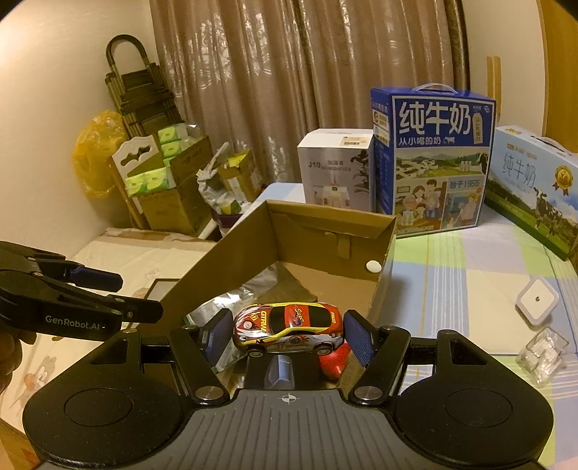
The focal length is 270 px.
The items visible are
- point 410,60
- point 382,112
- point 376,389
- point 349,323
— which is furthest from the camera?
point 410,60

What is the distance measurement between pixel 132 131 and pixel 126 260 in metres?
0.849

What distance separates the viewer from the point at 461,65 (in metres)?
0.878

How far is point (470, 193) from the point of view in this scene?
1.436ft

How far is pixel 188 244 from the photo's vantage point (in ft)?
3.606

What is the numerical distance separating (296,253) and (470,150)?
14.82 inches

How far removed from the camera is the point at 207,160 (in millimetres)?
1303

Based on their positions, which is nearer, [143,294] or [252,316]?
[252,316]

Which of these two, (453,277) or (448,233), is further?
(448,233)

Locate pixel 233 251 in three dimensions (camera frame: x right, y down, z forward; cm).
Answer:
(-8.0, 0.2, 38.2)

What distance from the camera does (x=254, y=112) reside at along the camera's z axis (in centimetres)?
150.5

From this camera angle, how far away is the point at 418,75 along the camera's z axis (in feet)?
3.367

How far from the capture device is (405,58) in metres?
0.998

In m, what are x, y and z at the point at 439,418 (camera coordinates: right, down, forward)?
(0.033, 0.037, 0.044)

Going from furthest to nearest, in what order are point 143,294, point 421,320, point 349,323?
1. point 143,294
2. point 421,320
3. point 349,323

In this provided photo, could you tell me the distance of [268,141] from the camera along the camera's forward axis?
1.592 metres

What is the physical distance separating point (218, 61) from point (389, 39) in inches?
39.43

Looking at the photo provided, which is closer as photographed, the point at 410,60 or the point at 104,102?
the point at 410,60

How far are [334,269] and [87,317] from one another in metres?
0.382

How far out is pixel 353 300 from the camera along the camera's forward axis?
15.86 inches

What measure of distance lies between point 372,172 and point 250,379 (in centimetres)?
40.1

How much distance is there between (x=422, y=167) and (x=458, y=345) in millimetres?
416

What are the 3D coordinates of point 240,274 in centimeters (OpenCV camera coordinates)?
(-7.4, 3.7, 40.4)
